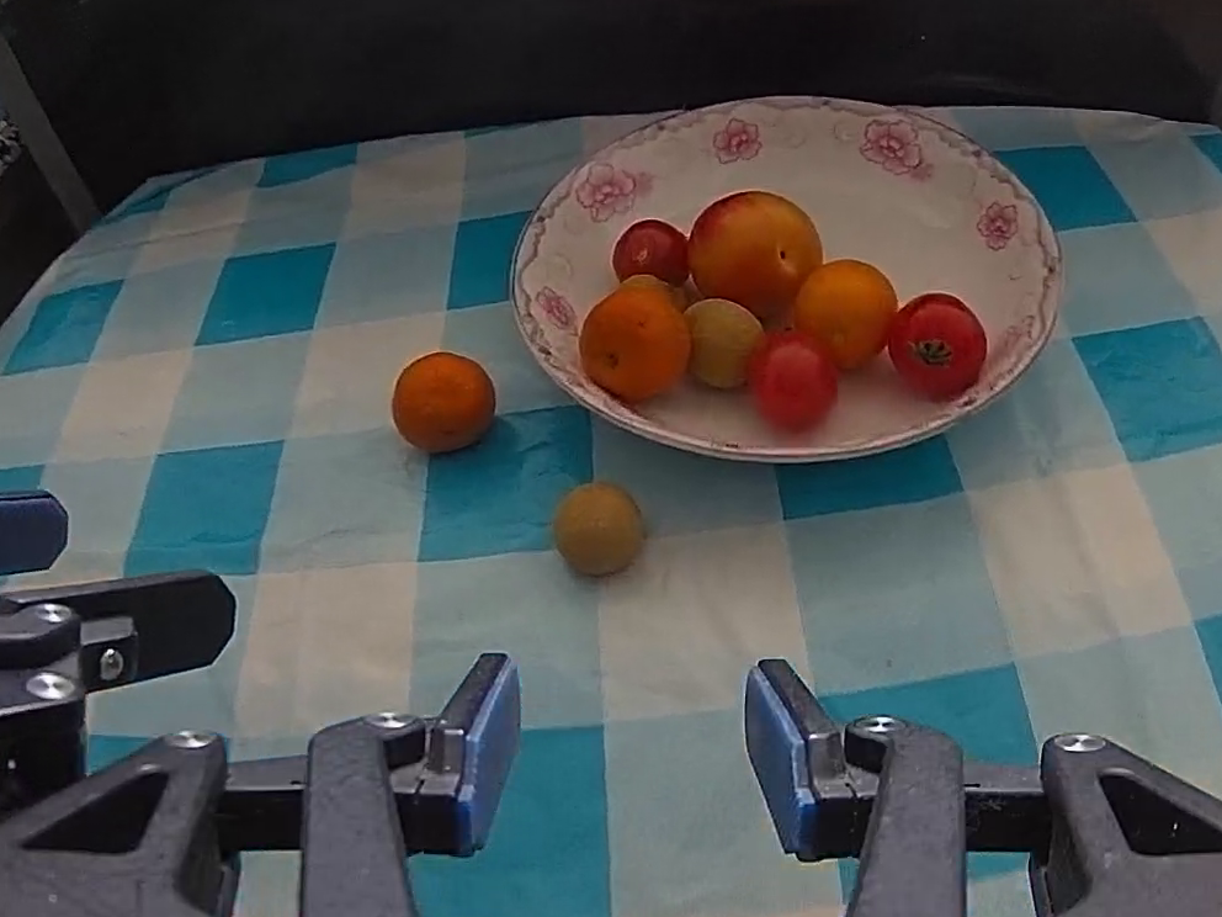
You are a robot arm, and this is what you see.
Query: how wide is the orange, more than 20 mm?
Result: Yes
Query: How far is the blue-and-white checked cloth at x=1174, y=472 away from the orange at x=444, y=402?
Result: About 231 mm
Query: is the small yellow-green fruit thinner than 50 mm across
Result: Yes
